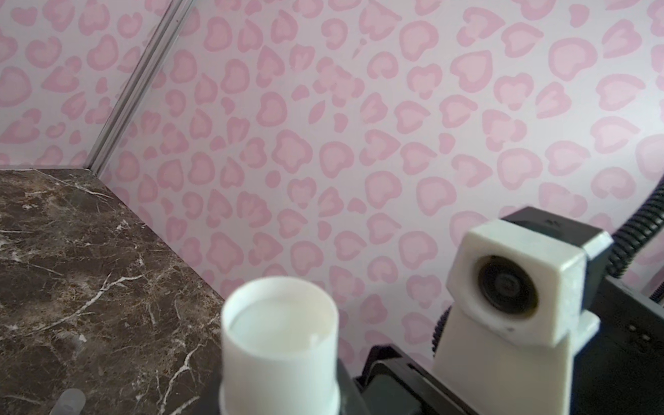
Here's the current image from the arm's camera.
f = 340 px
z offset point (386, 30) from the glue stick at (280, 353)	24.3 inches
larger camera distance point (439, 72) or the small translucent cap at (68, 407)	Point (439, 72)
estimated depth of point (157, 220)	29.7 inches
